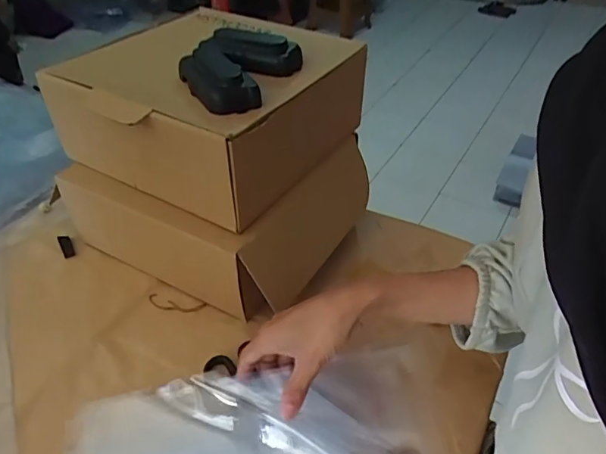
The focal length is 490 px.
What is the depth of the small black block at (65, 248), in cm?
63.1
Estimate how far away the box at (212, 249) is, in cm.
61.2
